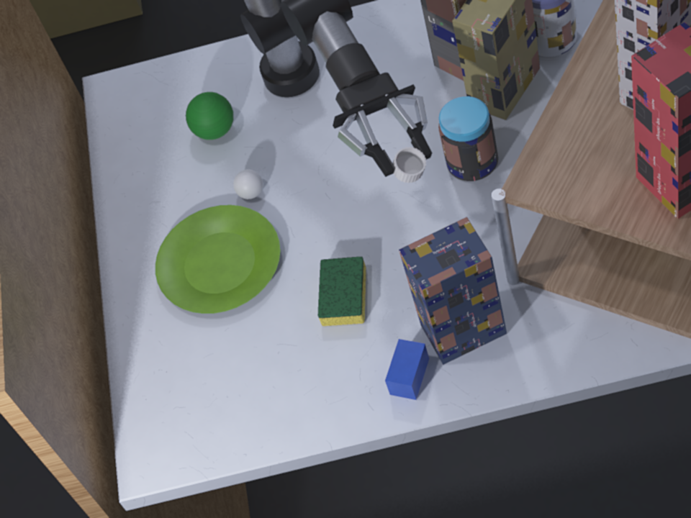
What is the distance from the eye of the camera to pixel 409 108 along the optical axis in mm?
1997

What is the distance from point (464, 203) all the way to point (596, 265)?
20.2cm

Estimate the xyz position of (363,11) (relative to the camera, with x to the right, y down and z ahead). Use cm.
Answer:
(2.6, -36.0, 211.1)

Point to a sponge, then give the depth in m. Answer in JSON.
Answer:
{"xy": [342, 291], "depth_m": 1.824}

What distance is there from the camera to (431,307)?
1661 mm

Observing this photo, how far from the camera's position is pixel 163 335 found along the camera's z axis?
187.2 centimetres

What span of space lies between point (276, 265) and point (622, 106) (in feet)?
1.60

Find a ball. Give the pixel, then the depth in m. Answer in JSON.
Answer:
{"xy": [209, 116], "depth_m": 1.980}

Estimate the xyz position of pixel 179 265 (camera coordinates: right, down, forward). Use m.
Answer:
(-0.219, 0.008, 1.919)

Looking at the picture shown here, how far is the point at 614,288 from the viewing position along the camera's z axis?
176.9cm

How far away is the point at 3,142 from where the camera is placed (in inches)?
67.55

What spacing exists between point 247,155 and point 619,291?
55.7 cm

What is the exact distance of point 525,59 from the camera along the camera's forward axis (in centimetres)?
193.2

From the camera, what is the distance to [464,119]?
72.39 inches

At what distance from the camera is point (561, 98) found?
1.72 m

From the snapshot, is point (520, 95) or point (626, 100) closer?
point (626, 100)

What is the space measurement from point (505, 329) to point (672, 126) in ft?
1.28

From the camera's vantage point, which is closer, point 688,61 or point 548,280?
point 688,61

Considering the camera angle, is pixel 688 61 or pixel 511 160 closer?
pixel 688 61
